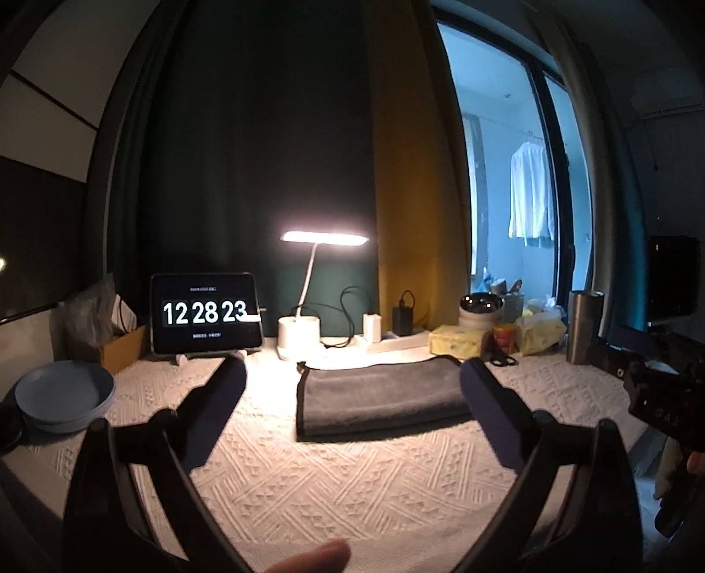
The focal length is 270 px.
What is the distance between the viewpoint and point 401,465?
0.237 metres

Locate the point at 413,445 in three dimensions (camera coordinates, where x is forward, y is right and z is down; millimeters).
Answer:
(270, 73, 188)

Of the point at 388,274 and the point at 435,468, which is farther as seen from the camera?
the point at 388,274

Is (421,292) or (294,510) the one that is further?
(421,292)

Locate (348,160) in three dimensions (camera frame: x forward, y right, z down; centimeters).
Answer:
(60.2, -0.7, -30.0)

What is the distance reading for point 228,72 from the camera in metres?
0.494

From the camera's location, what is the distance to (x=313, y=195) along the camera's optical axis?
0.600 metres

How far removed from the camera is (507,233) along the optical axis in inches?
82.73

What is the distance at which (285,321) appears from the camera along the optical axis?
583mm

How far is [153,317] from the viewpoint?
0.443 meters

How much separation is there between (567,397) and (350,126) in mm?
731

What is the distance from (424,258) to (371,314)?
196mm

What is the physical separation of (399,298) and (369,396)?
0.358m

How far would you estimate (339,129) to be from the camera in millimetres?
583

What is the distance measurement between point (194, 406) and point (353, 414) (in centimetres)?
27.0

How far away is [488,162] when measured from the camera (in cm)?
216.9

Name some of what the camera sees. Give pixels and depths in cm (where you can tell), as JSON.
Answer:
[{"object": "clock tablet", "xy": [204, 313], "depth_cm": 51.2}, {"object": "dark grey towel", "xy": [378, 396], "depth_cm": 37.1}, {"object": "blue plate", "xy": [66, 394]}, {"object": "power strip", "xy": [395, 339], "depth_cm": 61.6}, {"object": "white textured tablecloth", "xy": [309, 475], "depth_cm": 22.1}, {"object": "lit desk lamp", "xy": [324, 240], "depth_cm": 48.5}]

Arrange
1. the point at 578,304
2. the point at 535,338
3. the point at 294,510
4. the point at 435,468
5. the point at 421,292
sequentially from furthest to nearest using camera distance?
1. the point at 421,292
2. the point at 535,338
3. the point at 578,304
4. the point at 435,468
5. the point at 294,510
